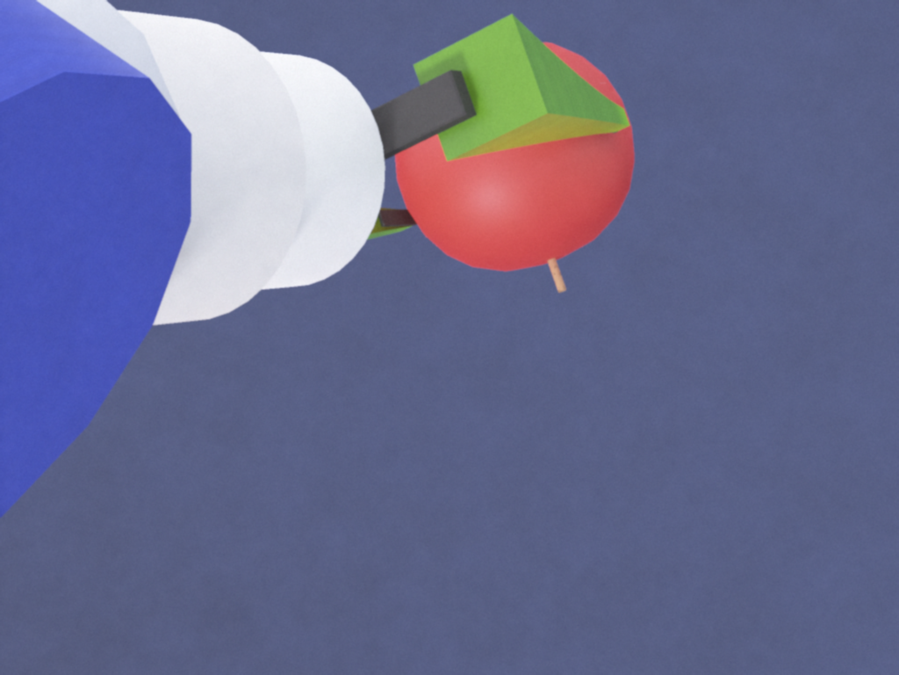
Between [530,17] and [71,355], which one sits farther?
[530,17]

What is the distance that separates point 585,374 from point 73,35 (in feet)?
4.431

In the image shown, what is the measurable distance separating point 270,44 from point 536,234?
4.278ft

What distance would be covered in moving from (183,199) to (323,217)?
96mm

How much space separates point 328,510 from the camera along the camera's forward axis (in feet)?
5.173

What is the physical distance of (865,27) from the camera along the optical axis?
1.799 meters

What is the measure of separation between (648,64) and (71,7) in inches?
57.88

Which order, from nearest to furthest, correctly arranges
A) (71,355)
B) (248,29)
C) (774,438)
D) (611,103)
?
(71,355) → (611,103) → (774,438) → (248,29)

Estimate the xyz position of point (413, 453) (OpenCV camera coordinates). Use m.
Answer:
(-0.031, 0.101, 1.599)

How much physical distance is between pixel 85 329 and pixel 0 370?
2.1 centimetres

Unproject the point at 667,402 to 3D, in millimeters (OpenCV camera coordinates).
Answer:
(191, 56, 1618)

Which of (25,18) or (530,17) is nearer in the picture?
(25,18)

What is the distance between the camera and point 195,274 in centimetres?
38.3

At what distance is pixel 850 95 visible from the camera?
1.763 meters

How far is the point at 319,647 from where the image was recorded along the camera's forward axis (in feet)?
4.992

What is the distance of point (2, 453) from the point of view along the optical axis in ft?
1.076

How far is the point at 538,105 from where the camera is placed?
0.432 metres

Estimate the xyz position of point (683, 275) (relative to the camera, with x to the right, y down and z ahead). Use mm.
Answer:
(212, -56, 1676)

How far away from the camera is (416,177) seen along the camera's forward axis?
1.780ft

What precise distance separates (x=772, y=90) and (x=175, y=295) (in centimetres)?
144.7

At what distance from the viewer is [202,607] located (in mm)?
1539

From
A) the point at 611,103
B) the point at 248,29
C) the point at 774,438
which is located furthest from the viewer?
the point at 248,29
